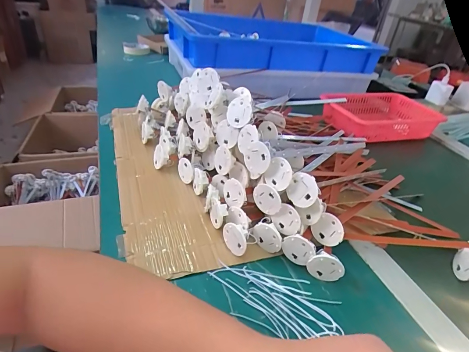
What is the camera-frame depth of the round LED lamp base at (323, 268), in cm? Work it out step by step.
Opposite edges: (306, 267), (344, 268)
Actual span across the view ≈ 4.2 cm
Apparent span = √((344 - 306)² + (268 - 267)²) = 38 px
Focal length ≈ 310 px
Depth = focal length × actual span / apparent span = 310 × 4.2 / 38 = 34.3 cm
